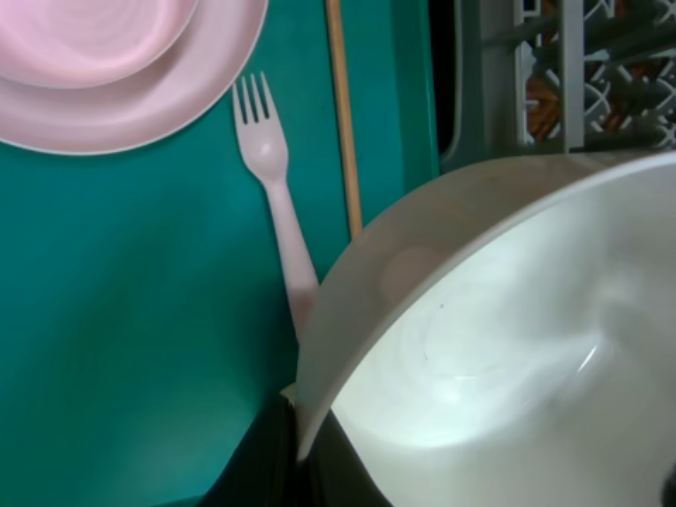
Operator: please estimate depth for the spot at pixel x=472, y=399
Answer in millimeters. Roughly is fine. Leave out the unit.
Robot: 141
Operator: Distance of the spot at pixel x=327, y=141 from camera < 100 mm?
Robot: no
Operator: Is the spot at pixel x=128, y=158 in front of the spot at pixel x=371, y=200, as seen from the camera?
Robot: yes
